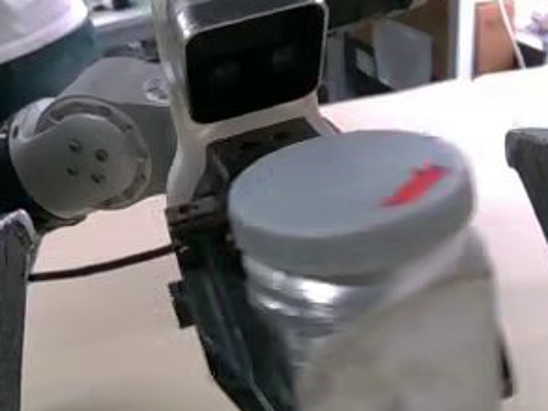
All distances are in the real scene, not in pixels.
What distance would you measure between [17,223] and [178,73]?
0.130 m

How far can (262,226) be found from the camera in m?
0.129

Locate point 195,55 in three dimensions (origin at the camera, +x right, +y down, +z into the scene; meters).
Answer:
(-0.023, -0.043, 0.210)

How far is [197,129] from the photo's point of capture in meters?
0.233

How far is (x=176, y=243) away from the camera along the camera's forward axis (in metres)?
0.224

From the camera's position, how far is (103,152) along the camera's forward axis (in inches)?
13.13

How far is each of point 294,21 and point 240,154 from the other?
0.047 meters

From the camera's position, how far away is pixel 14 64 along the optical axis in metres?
1.066

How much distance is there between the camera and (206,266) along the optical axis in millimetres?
214

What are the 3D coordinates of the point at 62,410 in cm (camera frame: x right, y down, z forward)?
(-10.2, 9.8, 35.3)

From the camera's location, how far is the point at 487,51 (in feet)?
4.757

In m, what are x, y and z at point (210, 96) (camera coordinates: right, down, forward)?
(-0.020, -0.033, 0.222)

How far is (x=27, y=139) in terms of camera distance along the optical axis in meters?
0.337

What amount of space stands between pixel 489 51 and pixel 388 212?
1.415 meters

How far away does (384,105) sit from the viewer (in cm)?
69.5
